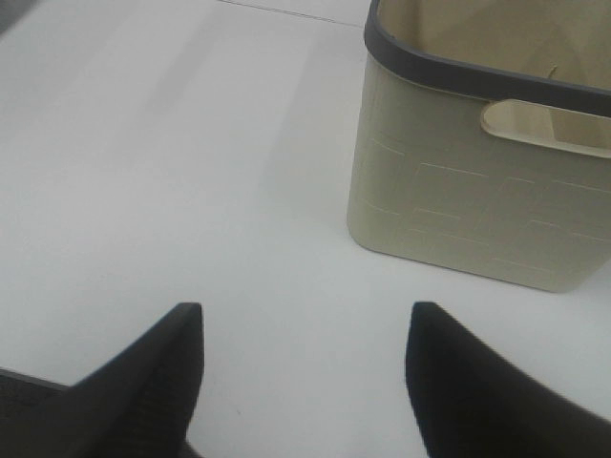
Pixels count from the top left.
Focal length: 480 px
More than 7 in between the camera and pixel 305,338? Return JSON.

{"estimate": true}

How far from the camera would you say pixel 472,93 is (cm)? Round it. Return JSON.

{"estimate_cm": 26}

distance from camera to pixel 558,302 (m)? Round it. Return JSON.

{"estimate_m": 0.41}

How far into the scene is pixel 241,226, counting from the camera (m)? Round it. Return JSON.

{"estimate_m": 0.44}

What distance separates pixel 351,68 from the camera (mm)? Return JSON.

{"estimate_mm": 615}

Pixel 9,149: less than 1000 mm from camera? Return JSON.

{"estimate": true}

